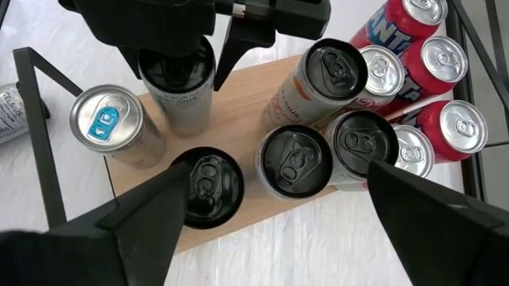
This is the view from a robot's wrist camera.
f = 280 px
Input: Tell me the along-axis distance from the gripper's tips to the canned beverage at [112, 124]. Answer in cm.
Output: 10.1 cm.
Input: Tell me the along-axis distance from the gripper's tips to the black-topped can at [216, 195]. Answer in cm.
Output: 6.5 cm.
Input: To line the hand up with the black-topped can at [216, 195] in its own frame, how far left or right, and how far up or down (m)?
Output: The gripper should go 0.035 m to the left and 0.050 m down.
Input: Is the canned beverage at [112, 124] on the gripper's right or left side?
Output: Going by the photo, left.
